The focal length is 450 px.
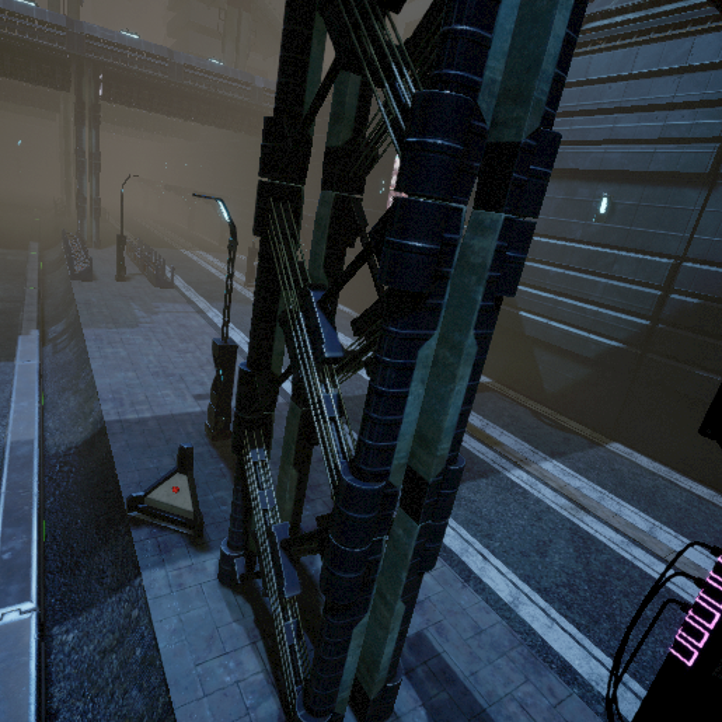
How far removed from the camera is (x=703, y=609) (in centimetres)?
275

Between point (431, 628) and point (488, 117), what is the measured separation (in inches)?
277

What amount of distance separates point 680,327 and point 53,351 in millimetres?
21093

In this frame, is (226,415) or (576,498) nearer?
(226,415)

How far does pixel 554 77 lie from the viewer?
11.1ft

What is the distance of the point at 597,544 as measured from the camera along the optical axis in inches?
395

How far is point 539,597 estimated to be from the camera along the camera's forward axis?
8204 mm

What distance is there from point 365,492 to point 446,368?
1.32m

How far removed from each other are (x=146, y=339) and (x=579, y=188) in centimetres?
1652

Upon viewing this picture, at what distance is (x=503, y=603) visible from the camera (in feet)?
25.9

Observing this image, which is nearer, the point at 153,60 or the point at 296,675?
the point at 296,675

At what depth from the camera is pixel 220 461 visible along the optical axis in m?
10.1

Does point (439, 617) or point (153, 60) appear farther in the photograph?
point (153, 60)

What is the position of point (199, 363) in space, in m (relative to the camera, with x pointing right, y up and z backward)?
(-5.62, -0.09, -15.15)

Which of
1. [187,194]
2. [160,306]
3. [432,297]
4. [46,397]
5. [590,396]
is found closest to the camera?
[432,297]

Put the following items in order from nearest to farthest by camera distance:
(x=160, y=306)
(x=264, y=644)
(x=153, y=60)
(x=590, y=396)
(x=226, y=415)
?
(x=264, y=644) < (x=226, y=415) < (x=590, y=396) < (x=160, y=306) < (x=153, y=60)

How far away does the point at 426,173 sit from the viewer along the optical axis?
3.05 metres

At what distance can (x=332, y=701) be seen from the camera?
16.0 feet

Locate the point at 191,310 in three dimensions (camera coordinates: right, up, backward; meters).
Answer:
(-8.25, 2.45, -21.07)

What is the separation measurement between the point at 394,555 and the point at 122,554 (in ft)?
17.6

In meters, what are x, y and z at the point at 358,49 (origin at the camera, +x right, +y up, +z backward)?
(-0.04, 2.53, -3.62)

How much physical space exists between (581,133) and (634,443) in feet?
34.5

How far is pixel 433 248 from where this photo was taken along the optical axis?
3256mm
